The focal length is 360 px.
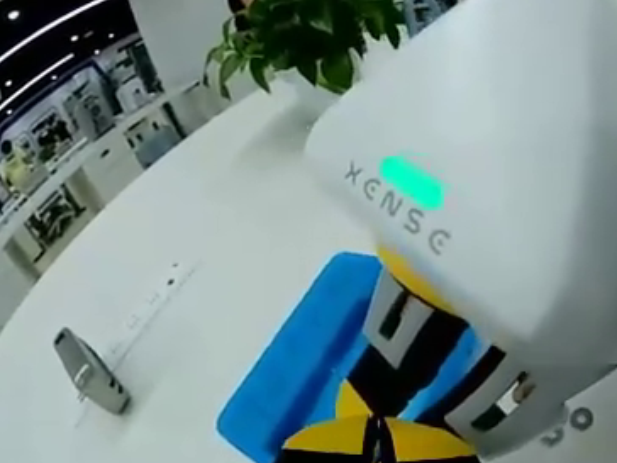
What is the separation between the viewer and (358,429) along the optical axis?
0.095 metres

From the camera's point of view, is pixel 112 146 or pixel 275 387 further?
pixel 112 146

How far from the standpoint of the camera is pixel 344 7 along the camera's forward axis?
50.6cm

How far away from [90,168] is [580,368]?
2587 millimetres

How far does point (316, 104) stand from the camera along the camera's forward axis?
685mm

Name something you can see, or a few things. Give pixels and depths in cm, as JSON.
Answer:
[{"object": "blue container", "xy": [297, 372], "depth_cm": 24.8}]

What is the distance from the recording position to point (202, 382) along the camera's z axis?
0.990 feet

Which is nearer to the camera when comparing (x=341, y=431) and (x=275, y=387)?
(x=341, y=431)

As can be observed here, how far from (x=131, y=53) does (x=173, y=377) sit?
5.149 metres

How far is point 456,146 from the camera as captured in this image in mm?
35

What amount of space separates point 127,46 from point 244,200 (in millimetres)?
4961

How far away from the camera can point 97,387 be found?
28.3cm

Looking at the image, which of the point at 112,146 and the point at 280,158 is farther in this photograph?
the point at 112,146

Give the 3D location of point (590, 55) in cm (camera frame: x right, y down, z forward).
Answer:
(2.9, -2.0, 2.6)

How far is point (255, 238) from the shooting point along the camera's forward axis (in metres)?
0.445

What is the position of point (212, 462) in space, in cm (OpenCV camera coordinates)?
(-8.6, 17.9, 23.6)

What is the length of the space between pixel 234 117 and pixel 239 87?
68.39 inches

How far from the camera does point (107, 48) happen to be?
3892 mm
